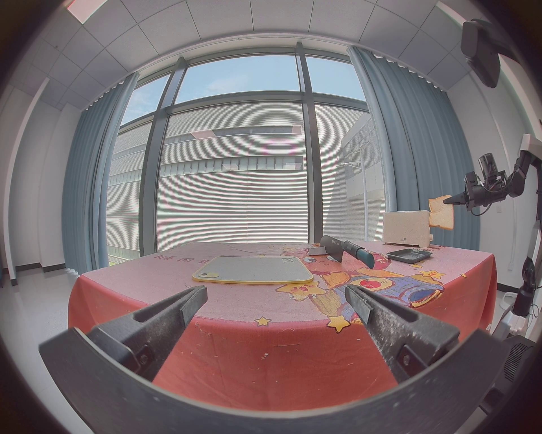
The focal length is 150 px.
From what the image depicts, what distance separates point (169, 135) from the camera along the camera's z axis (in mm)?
1031

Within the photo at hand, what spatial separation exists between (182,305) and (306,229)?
0.979 metres

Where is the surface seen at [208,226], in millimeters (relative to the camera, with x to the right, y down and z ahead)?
(-446, 69, 1012)

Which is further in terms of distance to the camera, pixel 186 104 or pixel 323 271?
pixel 186 104

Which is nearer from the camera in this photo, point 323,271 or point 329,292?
point 329,292

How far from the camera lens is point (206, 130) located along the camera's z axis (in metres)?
1.018

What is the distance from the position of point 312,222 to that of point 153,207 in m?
1.184

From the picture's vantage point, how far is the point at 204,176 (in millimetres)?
1014

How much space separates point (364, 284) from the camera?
19.6 cm

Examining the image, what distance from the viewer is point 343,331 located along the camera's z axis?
0.114 meters

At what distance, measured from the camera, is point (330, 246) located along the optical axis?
374mm

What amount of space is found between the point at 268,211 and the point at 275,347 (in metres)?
0.907

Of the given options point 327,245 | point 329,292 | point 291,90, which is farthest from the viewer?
point 291,90

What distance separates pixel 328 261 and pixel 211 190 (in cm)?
93.1

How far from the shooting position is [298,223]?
1002mm

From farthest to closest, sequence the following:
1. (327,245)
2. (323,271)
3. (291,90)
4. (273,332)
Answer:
1. (291,90)
2. (327,245)
3. (323,271)
4. (273,332)

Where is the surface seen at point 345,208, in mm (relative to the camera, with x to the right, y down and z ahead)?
(550, -62, 1011)

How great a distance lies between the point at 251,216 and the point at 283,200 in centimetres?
24.4

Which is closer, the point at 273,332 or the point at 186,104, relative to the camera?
the point at 273,332

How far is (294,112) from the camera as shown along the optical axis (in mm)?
998

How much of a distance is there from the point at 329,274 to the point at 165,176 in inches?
51.66

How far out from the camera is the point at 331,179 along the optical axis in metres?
1.009

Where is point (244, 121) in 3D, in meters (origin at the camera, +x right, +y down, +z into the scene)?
(-0.199, -0.737, 1.009)
